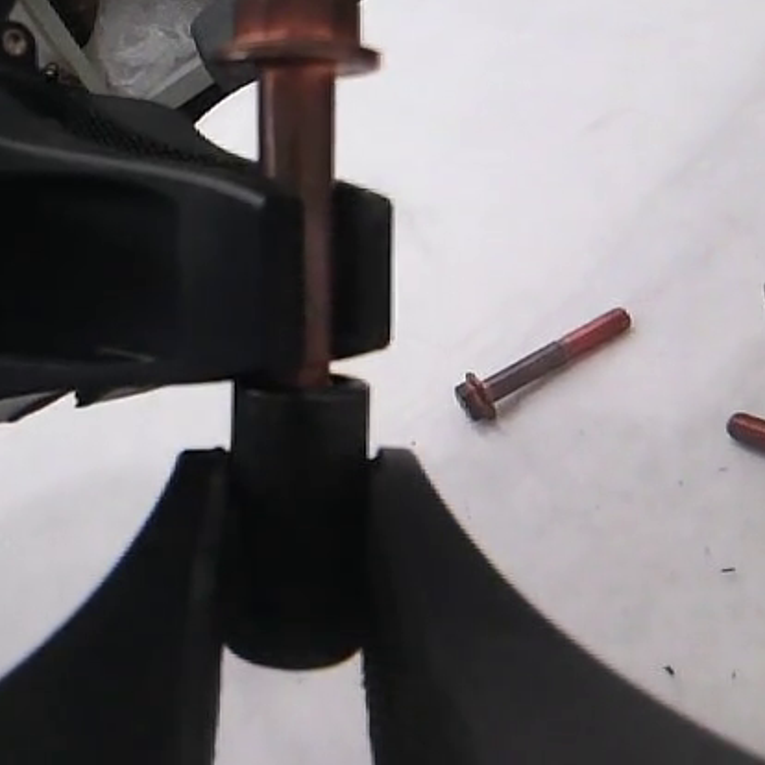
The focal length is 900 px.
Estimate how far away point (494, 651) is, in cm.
7.4
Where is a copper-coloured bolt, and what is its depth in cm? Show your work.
Location: (475, 394)
Edges: (463, 408), (614, 308)
Span in pixels = sqrt((614 - 463)^2 + (408 - 308)^2) = 181 px
Physical span: about 7.3 cm
Depth = focal length * physical span / span in pixels = 900 * 7.3 / 181 = 36.3 cm
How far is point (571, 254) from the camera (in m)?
0.41
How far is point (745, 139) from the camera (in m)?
0.42
